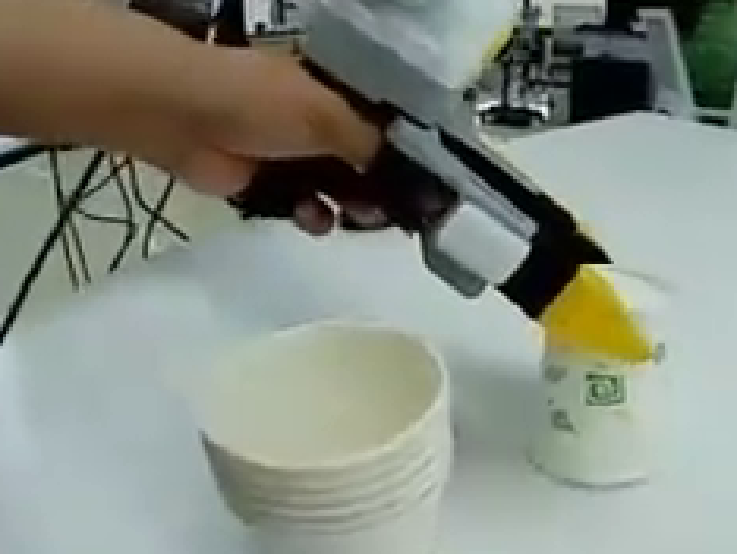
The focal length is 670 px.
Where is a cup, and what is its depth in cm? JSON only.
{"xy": [319, 417], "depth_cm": 21.1}
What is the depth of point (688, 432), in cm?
34.4
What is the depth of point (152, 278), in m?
0.535
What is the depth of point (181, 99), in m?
0.225
